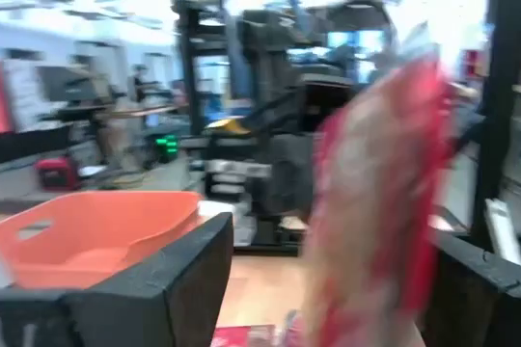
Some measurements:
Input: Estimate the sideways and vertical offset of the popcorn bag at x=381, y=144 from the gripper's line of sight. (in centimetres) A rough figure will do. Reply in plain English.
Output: The alignment correction needed for the popcorn bag in the end effector's frame is 1 centimetre right and 4 centimetres up.
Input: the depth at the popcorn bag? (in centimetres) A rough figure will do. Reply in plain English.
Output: In camera coordinates, the popcorn bag has a depth of 8 centimetres.
